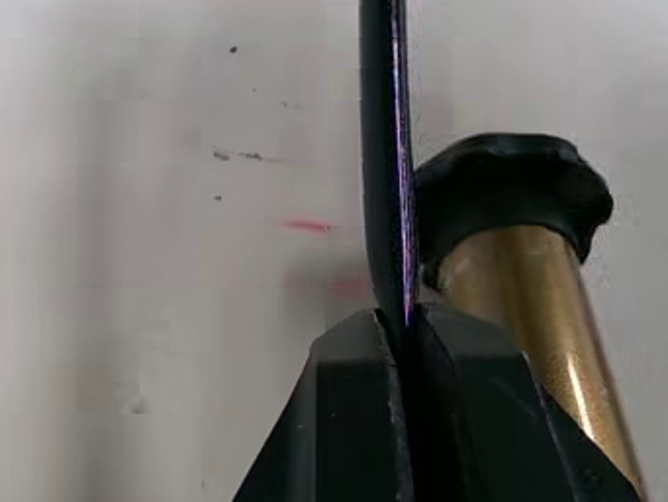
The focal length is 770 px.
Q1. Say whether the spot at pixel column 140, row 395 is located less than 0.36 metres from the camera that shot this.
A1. Yes.

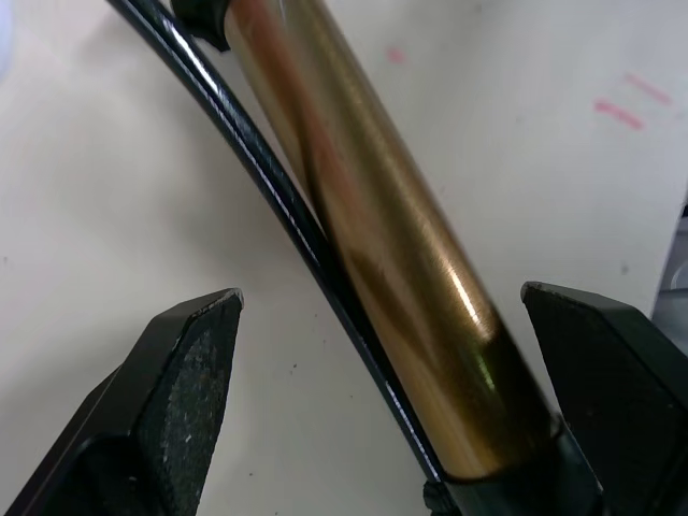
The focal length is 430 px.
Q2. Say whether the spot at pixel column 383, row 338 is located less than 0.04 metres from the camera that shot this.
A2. No.

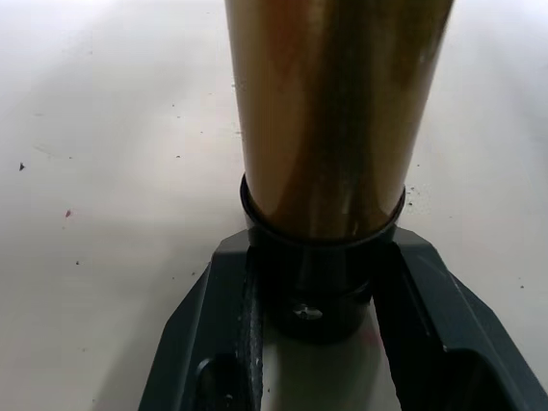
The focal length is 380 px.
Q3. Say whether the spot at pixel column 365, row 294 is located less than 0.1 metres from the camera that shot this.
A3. Yes.

